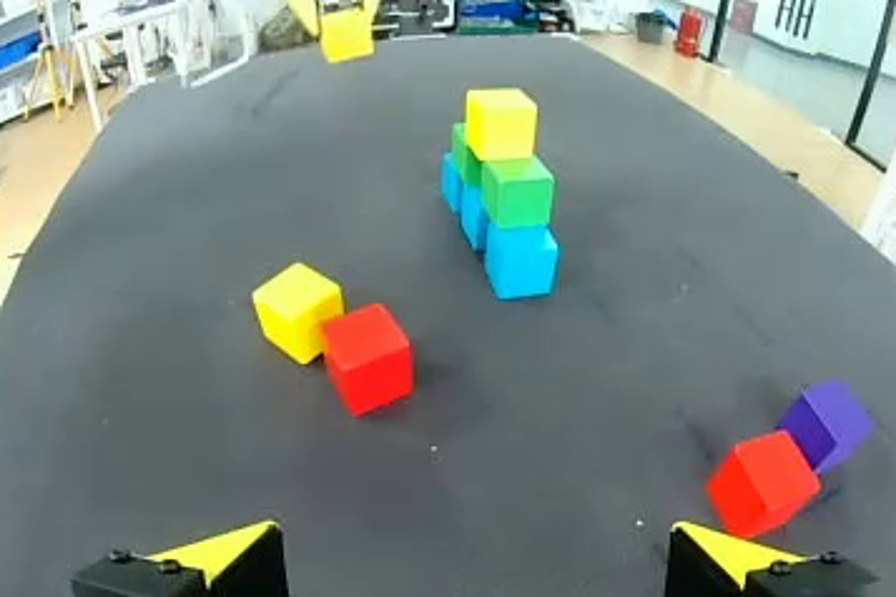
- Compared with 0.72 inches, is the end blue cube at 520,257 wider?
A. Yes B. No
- A
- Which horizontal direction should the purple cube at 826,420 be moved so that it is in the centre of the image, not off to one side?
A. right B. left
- B
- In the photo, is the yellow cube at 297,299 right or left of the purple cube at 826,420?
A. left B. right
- A
